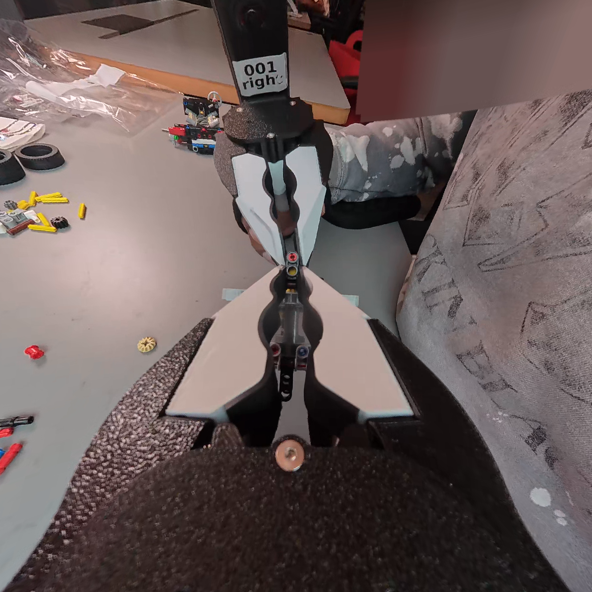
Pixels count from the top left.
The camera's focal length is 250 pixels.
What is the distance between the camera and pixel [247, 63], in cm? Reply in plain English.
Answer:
Pixel [247, 63] is at a depth of 18.0 cm.
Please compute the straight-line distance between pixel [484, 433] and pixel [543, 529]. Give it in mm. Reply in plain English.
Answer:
The distance of pixel [484, 433] from pixel [543, 529] is about 56 mm.
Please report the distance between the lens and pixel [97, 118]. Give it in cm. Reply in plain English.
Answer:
Relative to the camera, pixel [97, 118] sits at a depth of 41.4 cm.
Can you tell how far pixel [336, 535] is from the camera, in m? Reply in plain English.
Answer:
From the viewpoint of this photo, pixel [336, 535] is 0.041 m away.
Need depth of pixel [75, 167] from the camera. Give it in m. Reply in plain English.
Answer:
The camera sees pixel [75, 167] at a depth of 0.326 m.
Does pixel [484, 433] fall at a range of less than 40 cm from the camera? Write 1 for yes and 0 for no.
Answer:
1
